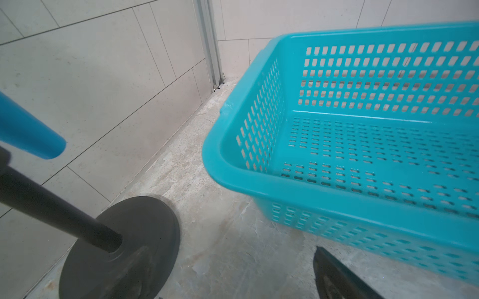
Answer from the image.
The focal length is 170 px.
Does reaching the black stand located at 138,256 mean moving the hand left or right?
The answer is left.
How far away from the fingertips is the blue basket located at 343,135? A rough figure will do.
Around 0.22 metres to the blue basket.
